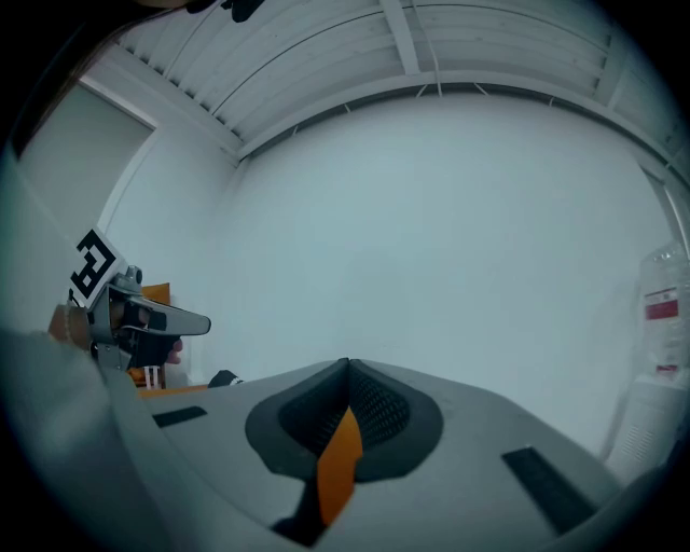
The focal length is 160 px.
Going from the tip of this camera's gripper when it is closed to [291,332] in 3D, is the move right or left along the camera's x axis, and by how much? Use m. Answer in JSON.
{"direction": "left", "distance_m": 0.267}

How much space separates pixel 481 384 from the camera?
0.40 meters

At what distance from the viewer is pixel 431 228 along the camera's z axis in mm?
601

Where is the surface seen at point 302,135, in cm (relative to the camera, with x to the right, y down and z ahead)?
(-44.9, -131.8, 121.5)

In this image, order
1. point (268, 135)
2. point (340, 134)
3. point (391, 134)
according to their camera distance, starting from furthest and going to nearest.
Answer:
point (268, 135) → point (340, 134) → point (391, 134)

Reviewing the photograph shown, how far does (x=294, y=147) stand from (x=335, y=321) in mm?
1498

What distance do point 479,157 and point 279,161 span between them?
147.4 cm

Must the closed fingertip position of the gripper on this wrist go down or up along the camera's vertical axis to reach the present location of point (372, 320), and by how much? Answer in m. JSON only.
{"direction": "down", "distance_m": 0.114}

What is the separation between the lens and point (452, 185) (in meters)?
0.61

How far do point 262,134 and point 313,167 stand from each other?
952 mm

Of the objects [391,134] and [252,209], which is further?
[252,209]

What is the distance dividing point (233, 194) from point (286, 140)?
77.1cm

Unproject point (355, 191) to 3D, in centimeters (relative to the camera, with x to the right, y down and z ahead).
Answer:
(2.4, -43.8, 78.7)

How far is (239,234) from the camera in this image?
1.10 m

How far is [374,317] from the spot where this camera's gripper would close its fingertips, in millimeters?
512

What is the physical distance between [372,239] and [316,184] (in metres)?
0.56

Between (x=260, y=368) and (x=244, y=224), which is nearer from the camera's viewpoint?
(x=260, y=368)

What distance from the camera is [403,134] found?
0.78 meters

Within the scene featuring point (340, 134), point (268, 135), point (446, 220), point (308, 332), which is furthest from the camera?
point (268, 135)

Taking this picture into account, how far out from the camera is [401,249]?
2.055 ft

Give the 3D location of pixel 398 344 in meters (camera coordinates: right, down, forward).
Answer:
(0.169, 0.242, 0.543)

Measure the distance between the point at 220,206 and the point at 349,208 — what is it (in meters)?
1.46

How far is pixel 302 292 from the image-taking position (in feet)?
2.45

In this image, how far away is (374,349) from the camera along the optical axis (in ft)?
1.86

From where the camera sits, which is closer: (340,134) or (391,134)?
(391,134)

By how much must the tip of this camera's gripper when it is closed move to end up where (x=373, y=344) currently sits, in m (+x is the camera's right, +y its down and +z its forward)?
(0.092, 0.199, 0.468)

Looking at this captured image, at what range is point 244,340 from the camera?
824 mm
